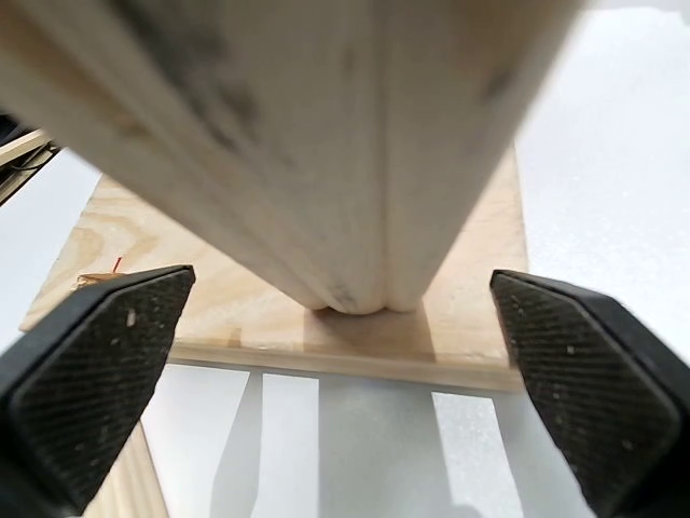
[request] What's the z-distance of the point at (262, 150) from the camera?
[reply] From the lens, the point at (262, 150) is about 0.039 metres away.
[request] please estimate depth for the point at (504, 328)
[reply] As far as I can tell, the point at (504, 328) is 0.090 metres from the camera.
[request] How far back from the lens is the point at (140, 491)?
[reply] The camera is separated from the point at (140, 491) by 0.129 metres.
